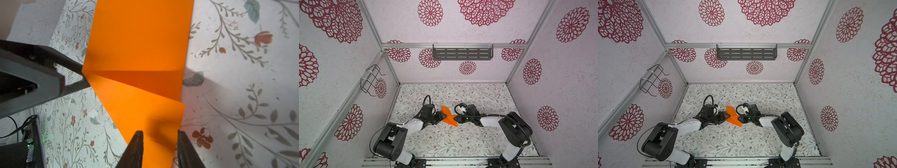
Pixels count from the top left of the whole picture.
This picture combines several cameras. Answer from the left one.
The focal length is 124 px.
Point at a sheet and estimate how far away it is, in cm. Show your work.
Location: (137, 27)
Edges: (83, 64), (181, 85)
Size in pixels = sqrt((181 - 83)**2 + (85 - 64)**2) = 100 px
Physical size ~ 9.8 cm
Distance from the camera = focal length * physical size / size in pixels = 124 * 9.8 / 100 = 12.2 cm
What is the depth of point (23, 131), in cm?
35.5
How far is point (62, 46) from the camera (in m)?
0.36
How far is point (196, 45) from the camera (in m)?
0.13
